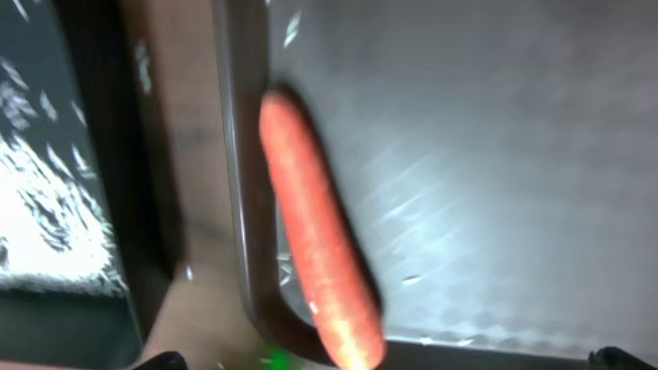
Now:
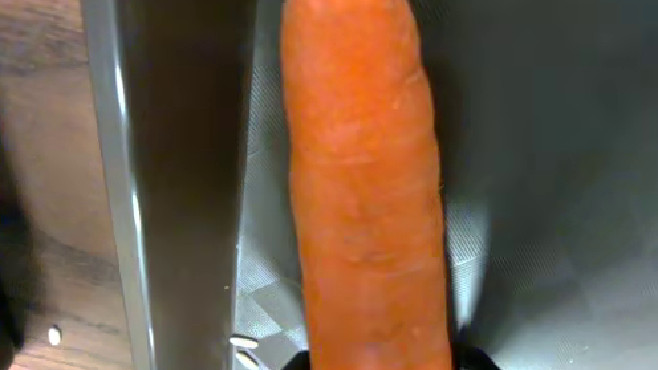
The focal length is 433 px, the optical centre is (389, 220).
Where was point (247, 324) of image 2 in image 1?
[283, 248]
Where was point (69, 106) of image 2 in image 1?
[203, 158]
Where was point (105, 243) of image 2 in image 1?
[217, 217]
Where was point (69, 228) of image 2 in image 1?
[200, 213]
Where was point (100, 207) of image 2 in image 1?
[214, 200]
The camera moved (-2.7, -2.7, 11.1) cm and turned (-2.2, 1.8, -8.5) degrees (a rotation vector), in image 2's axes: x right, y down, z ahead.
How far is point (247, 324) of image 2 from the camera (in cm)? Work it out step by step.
Same point in image 1: (283, 248)
Lens distortion: small
With the camera's turn undone = (283, 248) rotated by (2.2, -1.8, 8.5) degrees = (267, 214)
Parallax in y = 214 - 324 = -110 px
Pixels from centre = 214 - 220 = -6 px
Depth = (focal length · move down - pixels from centre · move ahead) / parallax = (433 · (-2.7) - (-6) · 11.1) / (-110) = (-1169.1 - (-66.6)) / (-110) = -1102.5 / (-110) = 10.0 cm
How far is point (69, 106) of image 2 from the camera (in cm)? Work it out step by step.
Same point in image 1: (203, 158)
Lens distortion: small
With the camera's turn undone = (203, 158) rotated by (2.2, -1.8, 8.5) degrees = (198, 112)
Parallax in x = 198 - 69 = 129 px
Pixels from centre = 198 - 389 = -191 px
Depth = (focal length · move right - pixels from centre · move ahead) / parallax = (433 · (-2.7) - (-191) · 11.1) / 129 = (-1169.1 - (-2120.1)) / 129 = 951 / 129 = 7.4 cm
